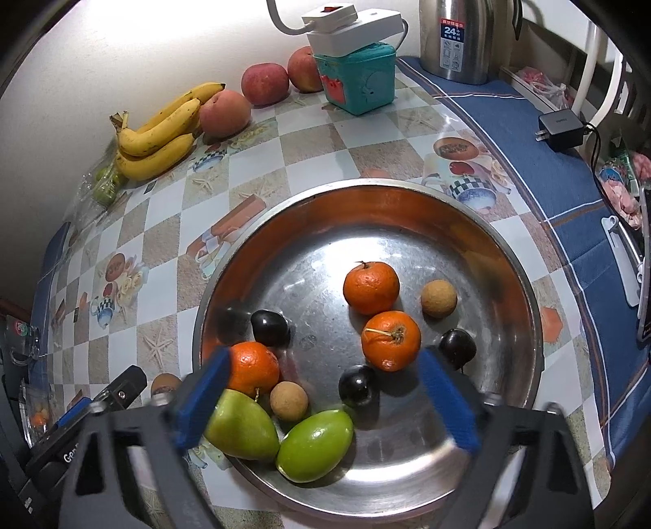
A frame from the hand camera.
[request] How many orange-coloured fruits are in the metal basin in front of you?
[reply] Three.
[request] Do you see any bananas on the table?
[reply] Yes, you do.
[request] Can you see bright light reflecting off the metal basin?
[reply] Yes, there are bright reflections on the basin's shiny metal surface.
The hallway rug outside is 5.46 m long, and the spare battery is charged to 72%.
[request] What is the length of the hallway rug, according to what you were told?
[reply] The hallway rug is 5.46 m long.
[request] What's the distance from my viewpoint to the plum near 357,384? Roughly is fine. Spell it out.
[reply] fourteen centimetres
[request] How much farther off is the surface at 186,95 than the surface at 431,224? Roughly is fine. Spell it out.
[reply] nine centimetres
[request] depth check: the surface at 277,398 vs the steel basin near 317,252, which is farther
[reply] the steel basin near 317,252
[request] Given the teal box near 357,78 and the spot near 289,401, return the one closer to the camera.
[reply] the spot near 289,401
